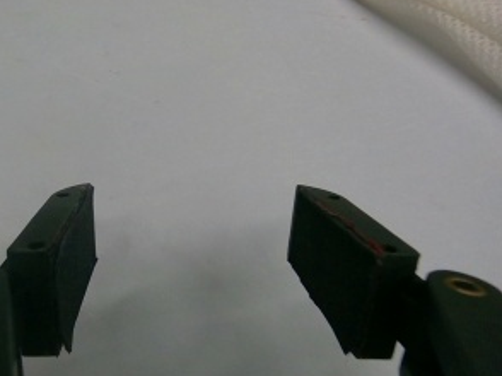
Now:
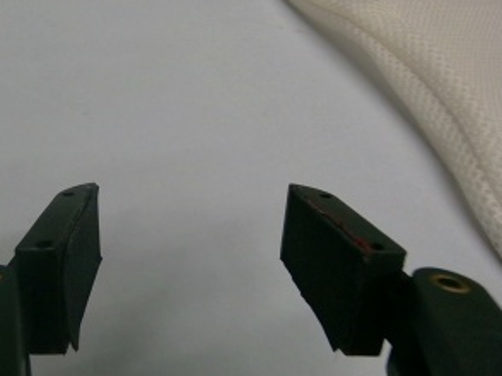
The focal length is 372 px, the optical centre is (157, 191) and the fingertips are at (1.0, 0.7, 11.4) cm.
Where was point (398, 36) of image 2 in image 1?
[480, 10]
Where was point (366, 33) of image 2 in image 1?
[441, 11]
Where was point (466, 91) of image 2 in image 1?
out of view
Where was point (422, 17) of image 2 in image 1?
out of view
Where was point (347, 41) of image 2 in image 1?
[420, 24]
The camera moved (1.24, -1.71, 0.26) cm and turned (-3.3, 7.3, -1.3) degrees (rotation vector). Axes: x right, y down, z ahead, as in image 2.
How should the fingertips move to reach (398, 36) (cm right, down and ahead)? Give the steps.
In image 1: (480, 10)
Lens distortion: small
Corrected for the turn = (480, 10) rotated by (3.3, -7.3, 1.3) degrees = (416, 8)
Shift in y = 8 − 36 = -28 px
Pixels from centre = 8 − 191 = -183 px
Depth = (focal length × move down − pixels from centre × move ahead) ÷ shift = (372 × (-1.71) − (-183) × 0.26) ÷ (-28) = (-636.12 − (-47.58)) ÷ (-28) = -588.54 ÷ (-28) = 21.0 cm
Right of the camera ≈ 13.8 cm
Down from the camera ≈ -8.9 cm
Offset = (right, down, depth) − fingertips = (13.8, -8.9, 21.0) − (1.0, 0.7, 11.4) = (12.8, -9.6, 9.6) cm
Would closing now pinch that exact spot? no
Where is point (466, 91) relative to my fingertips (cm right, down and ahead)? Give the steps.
In image 1: out of view, so can't triangulate
Depth by eye ≈ 20.7 cm
Right of the camera ≈ 17.4 cm
Down from the camera ≈ -5.6 cm
Offset = (right, down, depth) − fingertips = (17.4, -5.6, 20.7) − (1.0, 0.7, 11.4) = (16.4, -6.3, 9.3) cm
Would closing now pinch that exact spot? no
